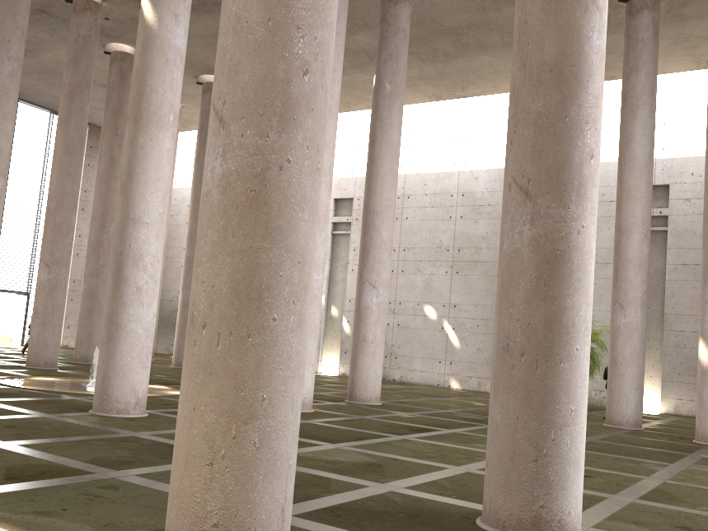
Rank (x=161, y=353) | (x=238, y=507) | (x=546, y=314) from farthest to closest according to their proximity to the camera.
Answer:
1. (x=161, y=353)
2. (x=546, y=314)
3. (x=238, y=507)

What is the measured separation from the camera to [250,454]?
4406 millimetres

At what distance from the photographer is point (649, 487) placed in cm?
875

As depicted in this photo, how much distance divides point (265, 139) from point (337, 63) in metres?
10.7

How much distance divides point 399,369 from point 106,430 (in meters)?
19.5

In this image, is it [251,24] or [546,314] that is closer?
[251,24]

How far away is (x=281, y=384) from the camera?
4538 mm

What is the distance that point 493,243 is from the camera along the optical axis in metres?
26.8

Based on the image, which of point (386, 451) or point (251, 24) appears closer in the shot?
point (251, 24)

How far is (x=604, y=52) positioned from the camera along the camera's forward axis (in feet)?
20.8

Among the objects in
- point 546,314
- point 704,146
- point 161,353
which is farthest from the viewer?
point 161,353

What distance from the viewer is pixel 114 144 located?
77.9 feet

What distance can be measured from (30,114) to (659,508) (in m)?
31.1

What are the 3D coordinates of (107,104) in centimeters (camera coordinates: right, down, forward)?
(-810, -531, 2389)

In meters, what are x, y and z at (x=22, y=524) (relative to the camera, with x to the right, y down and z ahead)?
(-2.24, 1.75, 4.91)

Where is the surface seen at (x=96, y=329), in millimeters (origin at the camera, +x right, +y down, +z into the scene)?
(-8218, 2055, 23222)

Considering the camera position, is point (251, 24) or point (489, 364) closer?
point (251, 24)

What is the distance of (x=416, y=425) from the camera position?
1344 cm

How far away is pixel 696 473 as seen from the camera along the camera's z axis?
10.3 meters

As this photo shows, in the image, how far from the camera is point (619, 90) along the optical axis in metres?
25.3

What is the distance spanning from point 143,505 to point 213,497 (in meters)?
1.65

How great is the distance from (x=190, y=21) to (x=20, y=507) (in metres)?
19.0

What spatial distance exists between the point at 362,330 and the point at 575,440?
1155cm
